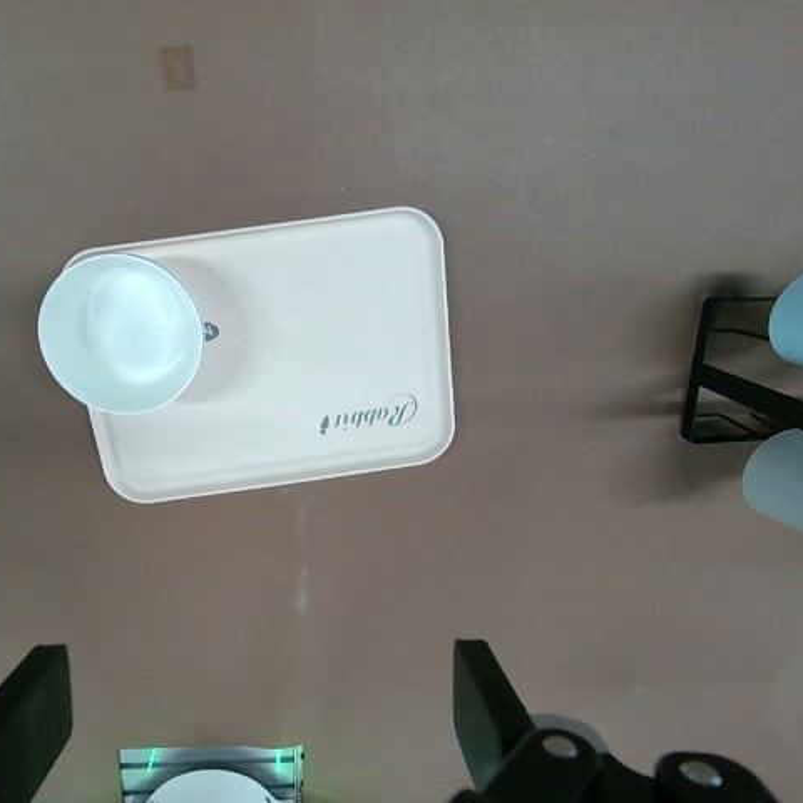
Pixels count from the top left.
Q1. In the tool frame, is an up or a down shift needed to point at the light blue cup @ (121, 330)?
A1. up

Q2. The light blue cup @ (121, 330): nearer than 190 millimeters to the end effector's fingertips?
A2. no

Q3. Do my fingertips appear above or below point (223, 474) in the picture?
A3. below

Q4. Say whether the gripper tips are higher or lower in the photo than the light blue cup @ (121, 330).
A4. lower

